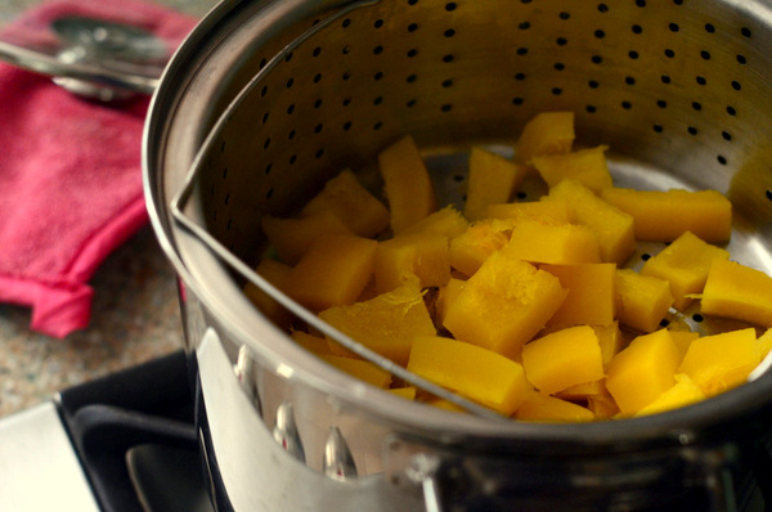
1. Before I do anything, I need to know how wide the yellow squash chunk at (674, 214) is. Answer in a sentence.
The real width of the yellow squash chunk at (674, 214) is roughly 0.8 inches.
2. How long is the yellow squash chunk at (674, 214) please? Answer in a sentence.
The overall length of the yellow squash chunk at (674, 214) works out to 2.0 inches.
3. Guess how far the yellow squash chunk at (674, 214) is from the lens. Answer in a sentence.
Relative to the camera, the yellow squash chunk at (674, 214) sits at a depth of 22.3 inches.
